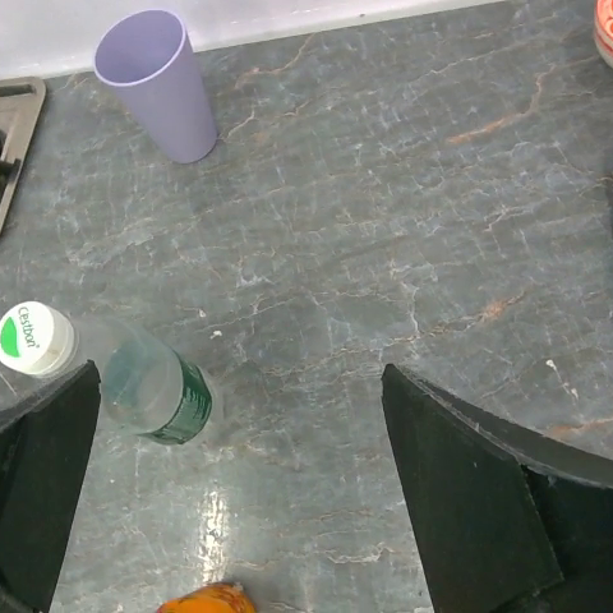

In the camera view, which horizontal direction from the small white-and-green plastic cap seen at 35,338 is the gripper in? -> Right.
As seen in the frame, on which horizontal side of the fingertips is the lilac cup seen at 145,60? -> Left.
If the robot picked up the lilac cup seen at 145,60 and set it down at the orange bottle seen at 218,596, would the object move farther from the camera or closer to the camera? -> Closer.
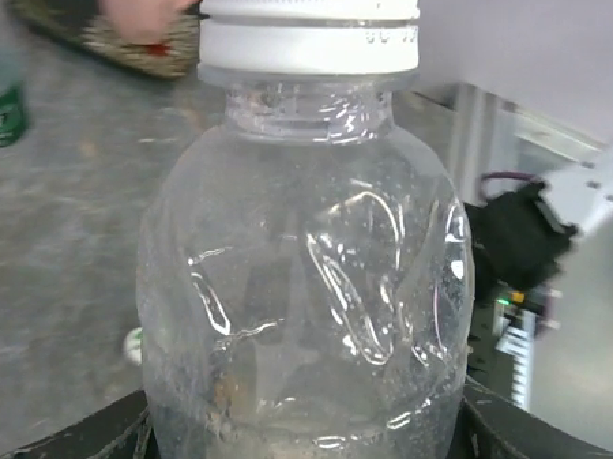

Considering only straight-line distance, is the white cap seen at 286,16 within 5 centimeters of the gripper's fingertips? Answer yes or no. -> No.
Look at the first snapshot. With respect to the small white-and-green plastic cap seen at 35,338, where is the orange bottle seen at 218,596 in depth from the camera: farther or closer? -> Farther.
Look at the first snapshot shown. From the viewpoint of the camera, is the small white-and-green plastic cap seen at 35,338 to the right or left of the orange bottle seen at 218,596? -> Left.
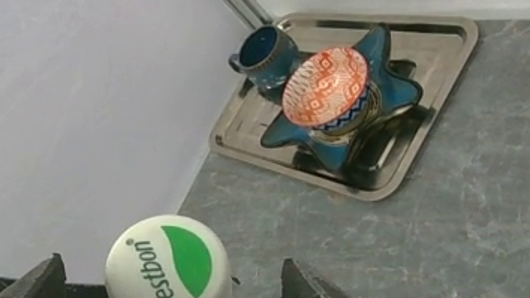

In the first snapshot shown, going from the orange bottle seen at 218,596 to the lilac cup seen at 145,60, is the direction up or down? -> Up.
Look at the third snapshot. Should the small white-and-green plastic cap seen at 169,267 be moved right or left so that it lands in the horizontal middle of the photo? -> Right.
